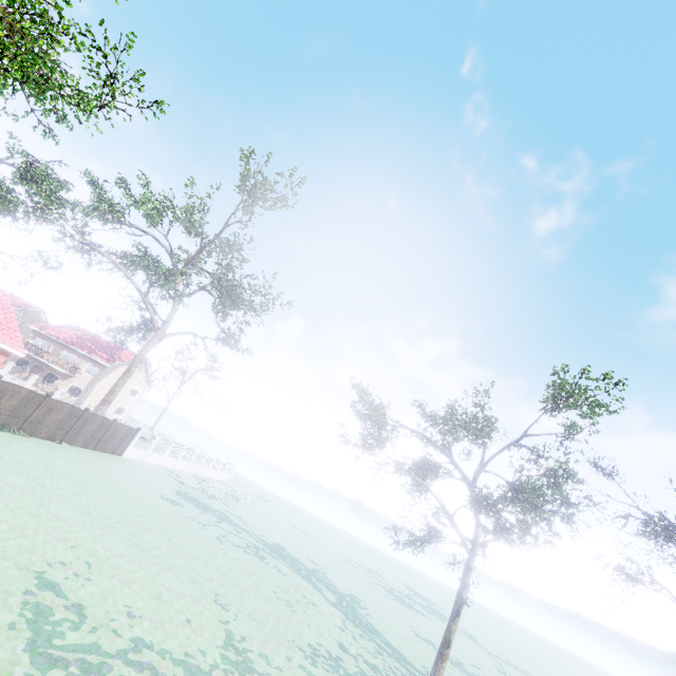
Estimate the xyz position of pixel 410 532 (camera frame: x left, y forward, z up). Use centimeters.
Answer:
(-432, 2017, -1163)

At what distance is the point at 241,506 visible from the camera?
36812mm

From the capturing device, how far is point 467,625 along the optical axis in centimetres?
3553

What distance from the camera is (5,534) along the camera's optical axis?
9.23 m

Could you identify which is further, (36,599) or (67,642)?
(36,599)

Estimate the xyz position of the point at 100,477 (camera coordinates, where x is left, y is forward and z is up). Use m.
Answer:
(13.46, 19.19, -7.94)

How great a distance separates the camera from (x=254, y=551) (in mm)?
20328

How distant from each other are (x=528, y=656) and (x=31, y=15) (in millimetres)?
63710

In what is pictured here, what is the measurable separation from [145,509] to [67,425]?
31.5 ft

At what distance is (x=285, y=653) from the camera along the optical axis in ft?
34.9

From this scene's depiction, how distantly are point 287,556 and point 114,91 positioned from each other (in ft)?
103

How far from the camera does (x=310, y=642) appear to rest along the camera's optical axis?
12328mm

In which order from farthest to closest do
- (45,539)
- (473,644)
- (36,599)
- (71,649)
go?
(473,644) > (45,539) > (36,599) > (71,649)

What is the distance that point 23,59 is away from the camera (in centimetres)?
1636

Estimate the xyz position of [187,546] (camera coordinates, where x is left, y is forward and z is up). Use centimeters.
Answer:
(689, 1548, -955)

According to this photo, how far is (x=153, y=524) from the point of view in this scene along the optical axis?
16.1 metres

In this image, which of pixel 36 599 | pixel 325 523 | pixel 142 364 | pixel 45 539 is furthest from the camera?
pixel 325 523

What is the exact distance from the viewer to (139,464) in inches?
1161

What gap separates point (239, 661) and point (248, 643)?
4.00 ft

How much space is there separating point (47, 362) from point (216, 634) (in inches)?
1728

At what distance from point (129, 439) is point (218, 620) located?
74.6ft

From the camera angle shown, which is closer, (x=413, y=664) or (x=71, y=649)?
(x=71, y=649)

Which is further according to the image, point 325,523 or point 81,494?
point 325,523
